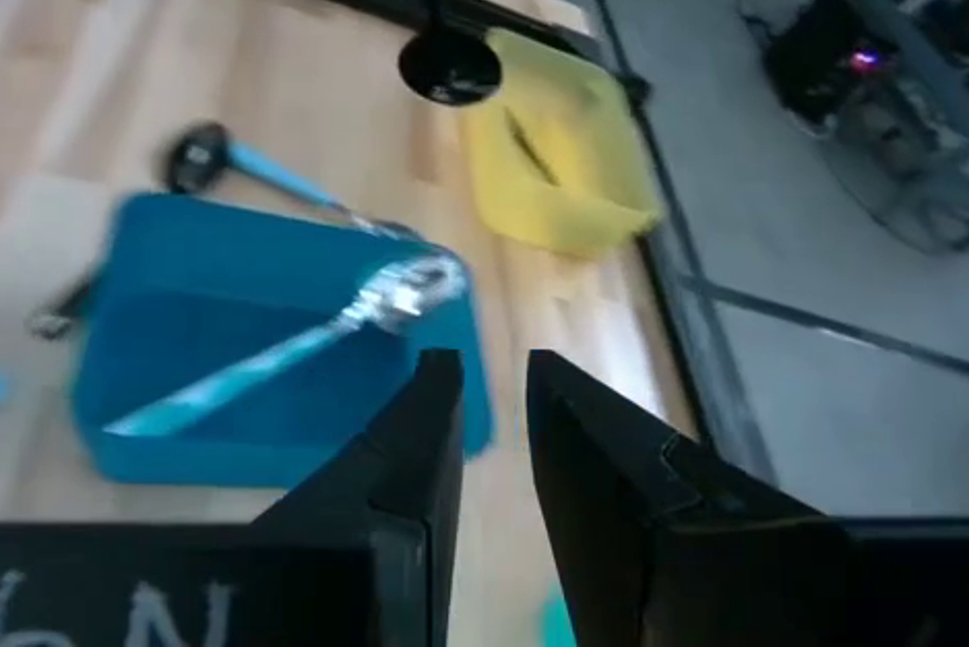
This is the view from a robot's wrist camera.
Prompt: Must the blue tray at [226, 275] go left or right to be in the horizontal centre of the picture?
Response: right

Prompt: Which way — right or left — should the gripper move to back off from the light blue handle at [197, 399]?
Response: right

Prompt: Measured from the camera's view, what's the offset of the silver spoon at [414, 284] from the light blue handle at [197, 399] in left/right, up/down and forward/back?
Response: 9.9 cm right, 5.3 cm up, 4.9 cm forward

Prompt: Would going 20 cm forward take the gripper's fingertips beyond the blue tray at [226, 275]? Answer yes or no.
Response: no

